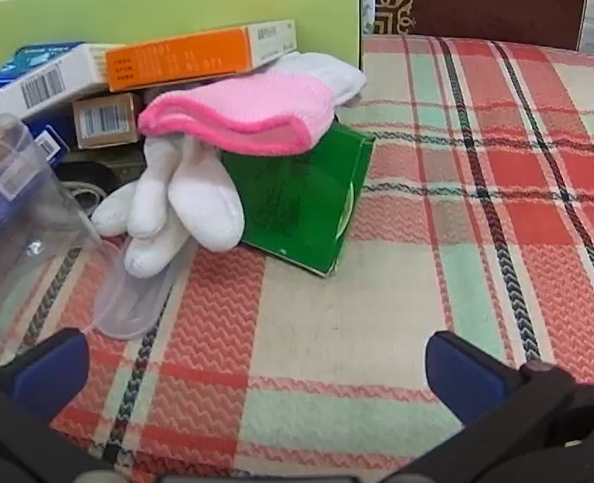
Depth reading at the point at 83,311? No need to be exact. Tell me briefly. 8 in or so.
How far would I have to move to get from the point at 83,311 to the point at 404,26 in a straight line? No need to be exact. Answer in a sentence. The distance is about 15 in.
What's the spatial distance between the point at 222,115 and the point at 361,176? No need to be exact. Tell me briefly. 3 in
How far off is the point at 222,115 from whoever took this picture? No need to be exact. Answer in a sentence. Its depth is about 7 in.
